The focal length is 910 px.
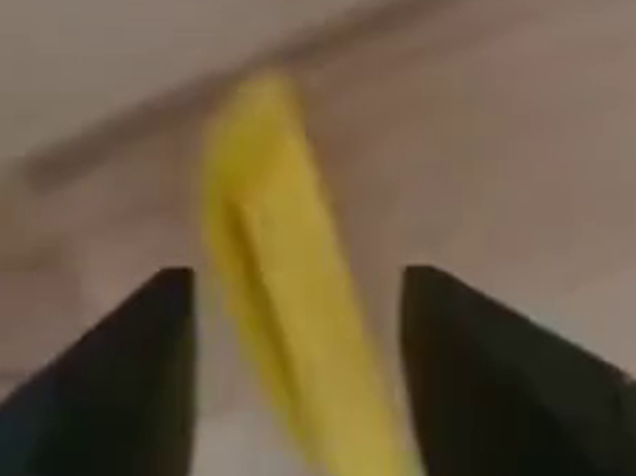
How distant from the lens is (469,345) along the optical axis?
0.09 m

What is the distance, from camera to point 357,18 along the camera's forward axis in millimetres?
122

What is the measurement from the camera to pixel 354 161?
0.420 ft

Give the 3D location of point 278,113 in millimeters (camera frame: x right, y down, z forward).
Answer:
(-5, -17, 123)

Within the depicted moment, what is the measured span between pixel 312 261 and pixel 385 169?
0.02 metres

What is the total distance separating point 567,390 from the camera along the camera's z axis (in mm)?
77

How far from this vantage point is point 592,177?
0.13 meters

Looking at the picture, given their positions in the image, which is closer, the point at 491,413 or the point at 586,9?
the point at 491,413

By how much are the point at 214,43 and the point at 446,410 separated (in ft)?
0.19

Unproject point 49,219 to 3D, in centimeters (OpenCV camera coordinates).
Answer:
(-3.9, -0.3, 12.9)

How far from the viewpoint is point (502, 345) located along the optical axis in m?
0.09

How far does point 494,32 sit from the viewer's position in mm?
123

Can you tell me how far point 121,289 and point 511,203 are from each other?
57 mm

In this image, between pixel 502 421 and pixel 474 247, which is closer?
pixel 502 421

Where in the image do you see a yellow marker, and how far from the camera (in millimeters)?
[306, 379], 129 millimeters

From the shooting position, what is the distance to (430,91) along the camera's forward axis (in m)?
0.12
